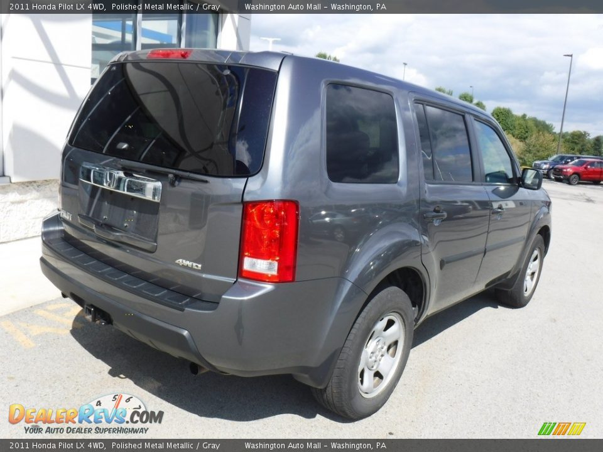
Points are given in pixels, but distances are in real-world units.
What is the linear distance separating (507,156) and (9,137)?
16.6ft

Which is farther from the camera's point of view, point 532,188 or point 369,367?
point 532,188

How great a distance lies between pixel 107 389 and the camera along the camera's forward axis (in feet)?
10.5

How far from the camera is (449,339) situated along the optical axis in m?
4.49

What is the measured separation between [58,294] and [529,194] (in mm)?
4278

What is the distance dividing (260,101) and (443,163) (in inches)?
64.6

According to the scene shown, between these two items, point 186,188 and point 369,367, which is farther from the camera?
point 369,367

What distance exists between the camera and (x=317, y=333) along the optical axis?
104 inches

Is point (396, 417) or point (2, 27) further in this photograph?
point (2, 27)

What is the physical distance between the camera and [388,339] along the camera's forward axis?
3225mm

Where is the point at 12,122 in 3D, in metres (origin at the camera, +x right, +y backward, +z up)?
(-3.07, -5.80, 1.10)

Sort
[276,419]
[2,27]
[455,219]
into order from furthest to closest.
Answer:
[2,27]
[455,219]
[276,419]

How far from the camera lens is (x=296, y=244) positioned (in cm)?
249

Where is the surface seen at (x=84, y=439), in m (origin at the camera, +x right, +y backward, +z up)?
(-1.10, -2.77, -1.08)

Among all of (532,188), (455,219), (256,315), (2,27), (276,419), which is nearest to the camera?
(256,315)

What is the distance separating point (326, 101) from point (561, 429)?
2.40 meters

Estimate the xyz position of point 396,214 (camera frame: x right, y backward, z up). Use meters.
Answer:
(0.54, -3.08, 0.07)

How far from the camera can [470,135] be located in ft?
13.6

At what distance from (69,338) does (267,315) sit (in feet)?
6.70

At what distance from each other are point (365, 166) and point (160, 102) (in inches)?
44.2

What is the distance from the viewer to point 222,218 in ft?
8.09

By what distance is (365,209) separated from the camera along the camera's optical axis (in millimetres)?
2844

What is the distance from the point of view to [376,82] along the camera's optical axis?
312 centimetres
